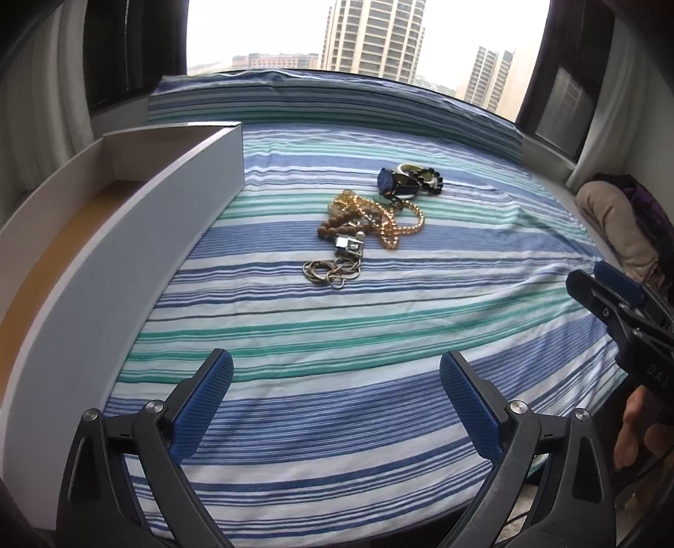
**How far off is the striped cloth at x=337, y=329 from whoever took this picture in inches?**
8.9 in

**30 in — is the dark blue watch at x=394, y=182 closer than that to the camera?**
Yes

**How far back from the lens is the long white open box at x=127, y=236 in inches?**
6.0 in

**Could you check which is nearer to the camera, the spot at pixel x=299, y=387 or the spot at pixel x=461, y=304?**
The spot at pixel x=299, y=387

**I need to know which is nearer the camera, the spot at pixel x=342, y=228 or the spot at pixel x=381, y=208.**
The spot at pixel x=342, y=228

**camera to the spot at pixel x=198, y=130 distance pls
Report lengths in inches.**
10.6 in

